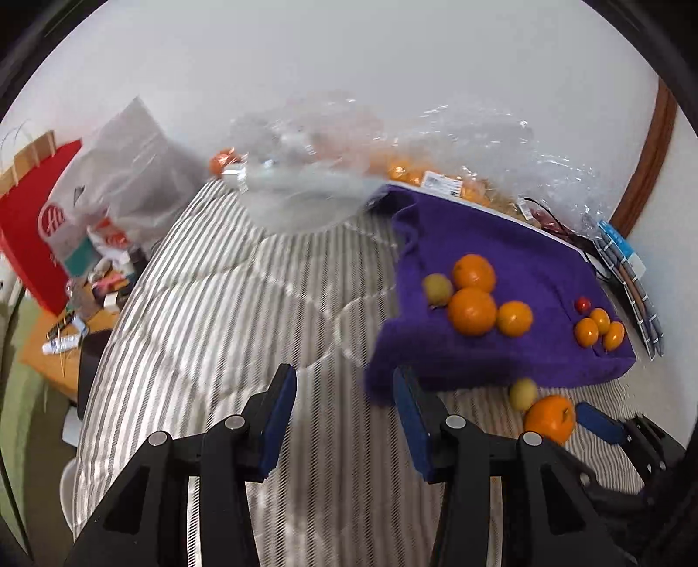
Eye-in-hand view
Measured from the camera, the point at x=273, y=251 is 23.2 cm away.
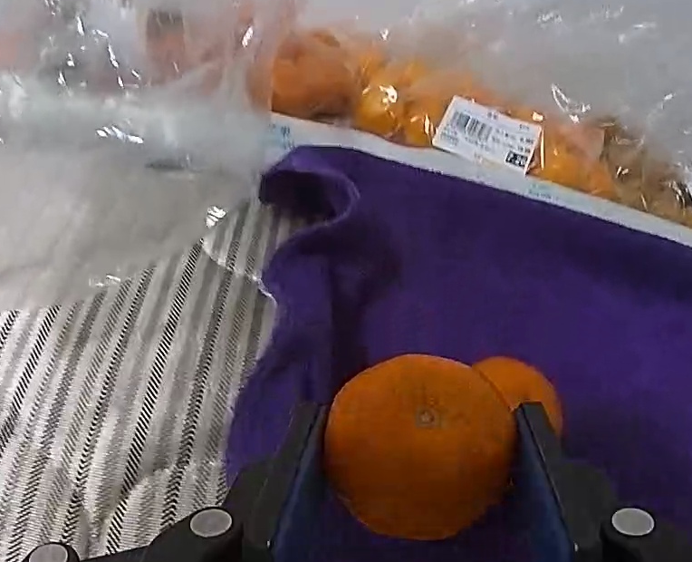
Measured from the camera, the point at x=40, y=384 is 17.2 cm away.
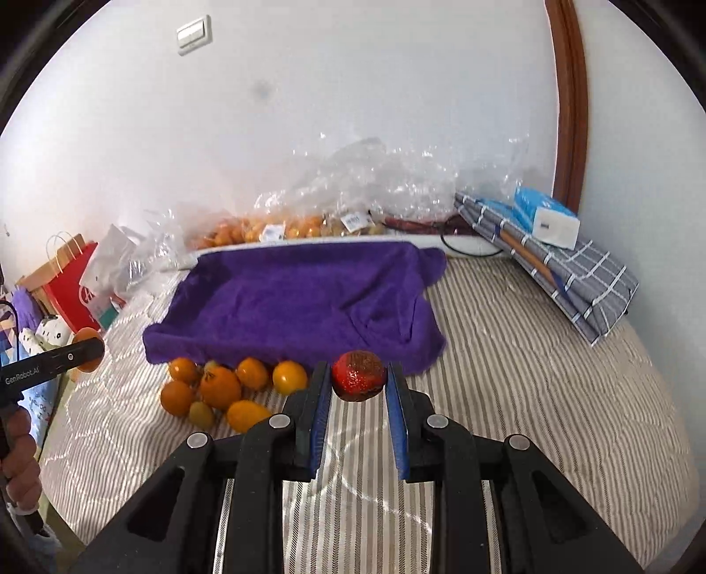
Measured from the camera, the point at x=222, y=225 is 51.2 cm away.
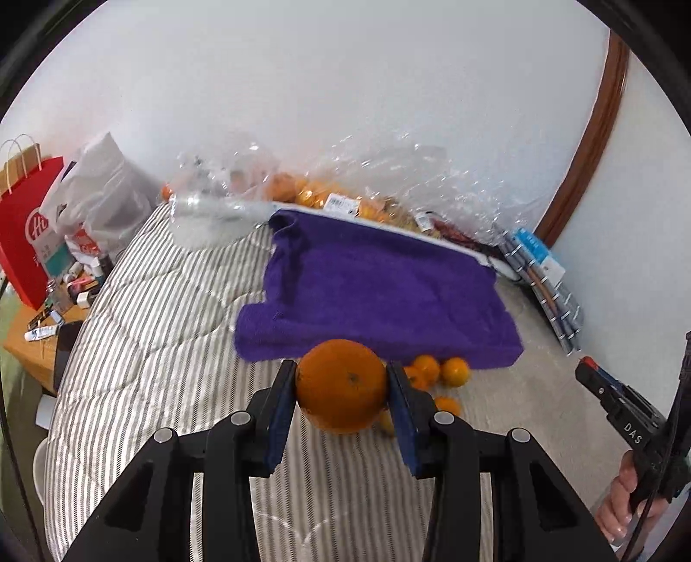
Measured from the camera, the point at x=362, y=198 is 44.9 cm away.
